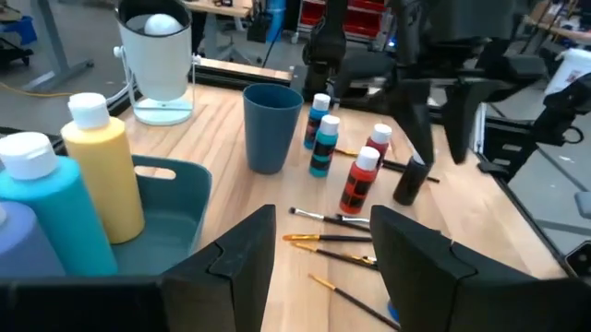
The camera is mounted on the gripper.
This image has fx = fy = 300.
**To push the dark blue cup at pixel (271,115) away from the red bottle at pixel (364,171), which side of the dark blue cup does my hand go on, right or left, from the camera's view?
[A] right [B] left**
A

**If an outpainting tool extended the scene outward past the dark blue cup, away from the red bottle at pixel (364,171), which border would grow, left or right?
[A] left [B] right**
A

**If you rotated this photo by 180 degrees, would the dark blue cup be the lower of the two, compared with the red bottle at pixel (364,171)?
[A] no [B] yes**
B

